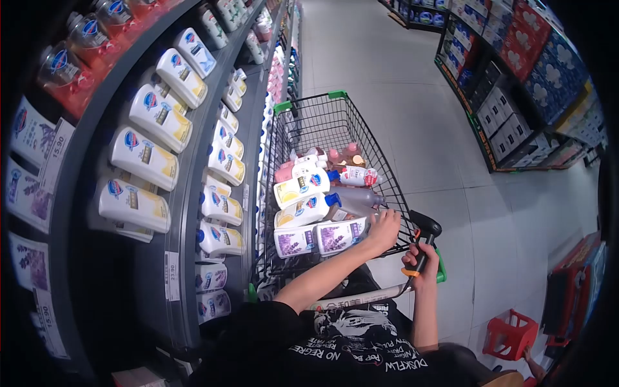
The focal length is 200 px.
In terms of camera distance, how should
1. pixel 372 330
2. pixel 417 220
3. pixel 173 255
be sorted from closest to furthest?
pixel 372 330 < pixel 173 255 < pixel 417 220

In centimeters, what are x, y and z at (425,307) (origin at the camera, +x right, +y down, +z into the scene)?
(25.9, 25.0, 34.0)

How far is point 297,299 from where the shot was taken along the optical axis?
0.33 metres

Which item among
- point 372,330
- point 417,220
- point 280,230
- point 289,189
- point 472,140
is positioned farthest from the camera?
point 472,140

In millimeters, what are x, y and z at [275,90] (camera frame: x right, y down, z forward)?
(-232, -708, 1180)

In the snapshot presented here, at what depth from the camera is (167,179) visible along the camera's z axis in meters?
0.35

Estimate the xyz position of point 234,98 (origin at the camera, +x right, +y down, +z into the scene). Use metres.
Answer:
(-0.357, -0.459, 0.805)

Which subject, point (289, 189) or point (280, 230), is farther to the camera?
point (289, 189)

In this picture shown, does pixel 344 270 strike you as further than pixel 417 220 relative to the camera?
No

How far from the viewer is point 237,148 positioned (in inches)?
28.85

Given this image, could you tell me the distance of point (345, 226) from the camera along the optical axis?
561 millimetres

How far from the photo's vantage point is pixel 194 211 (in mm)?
399

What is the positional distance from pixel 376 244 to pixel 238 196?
0.53m

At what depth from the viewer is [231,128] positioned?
2.537 ft

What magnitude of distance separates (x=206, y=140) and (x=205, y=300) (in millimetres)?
475

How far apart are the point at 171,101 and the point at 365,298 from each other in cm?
72.6

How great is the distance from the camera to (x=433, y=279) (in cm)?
35.6

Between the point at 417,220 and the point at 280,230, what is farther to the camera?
the point at 280,230

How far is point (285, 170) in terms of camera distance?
2.582 ft

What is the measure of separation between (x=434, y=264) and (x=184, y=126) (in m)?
0.67

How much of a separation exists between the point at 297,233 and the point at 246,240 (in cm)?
19.6

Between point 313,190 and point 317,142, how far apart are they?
48.8 centimetres

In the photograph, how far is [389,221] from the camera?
470 millimetres
